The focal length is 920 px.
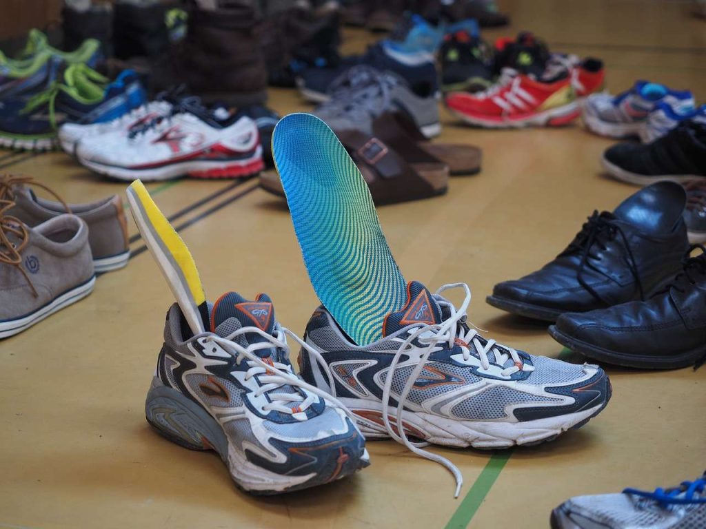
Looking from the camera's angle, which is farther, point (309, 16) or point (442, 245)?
point (309, 16)

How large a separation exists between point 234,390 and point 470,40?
9.07 feet

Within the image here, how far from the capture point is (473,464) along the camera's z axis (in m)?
1.20

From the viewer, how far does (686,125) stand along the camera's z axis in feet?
7.66

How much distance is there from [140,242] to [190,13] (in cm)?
143

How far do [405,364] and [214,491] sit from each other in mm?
290

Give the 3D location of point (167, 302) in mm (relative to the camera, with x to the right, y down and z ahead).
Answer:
(-356, 72, 1767)

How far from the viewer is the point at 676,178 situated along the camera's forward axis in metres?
2.38

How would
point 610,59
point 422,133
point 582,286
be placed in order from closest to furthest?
point 582,286
point 422,133
point 610,59

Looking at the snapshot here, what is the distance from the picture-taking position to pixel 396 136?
2.47 m

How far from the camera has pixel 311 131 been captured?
1331 millimetres

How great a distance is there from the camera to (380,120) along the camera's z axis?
8.14ft

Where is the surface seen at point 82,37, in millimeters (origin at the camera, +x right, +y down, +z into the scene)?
(-1088, -914, 3707)

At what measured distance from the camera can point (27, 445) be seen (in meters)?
1.26

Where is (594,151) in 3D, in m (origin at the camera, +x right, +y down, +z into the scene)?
(0.75, -0.35, 2.88)

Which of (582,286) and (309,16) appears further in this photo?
(309,16)

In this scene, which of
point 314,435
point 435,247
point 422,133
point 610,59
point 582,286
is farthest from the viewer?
point 610,59

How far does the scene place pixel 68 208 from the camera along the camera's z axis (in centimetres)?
180

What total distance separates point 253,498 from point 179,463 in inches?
5.5

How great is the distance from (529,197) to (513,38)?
8.73 ft

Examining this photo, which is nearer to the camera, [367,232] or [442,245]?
[367,232]

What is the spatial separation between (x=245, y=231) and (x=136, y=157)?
0.52 metres

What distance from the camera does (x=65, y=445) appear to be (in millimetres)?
1266
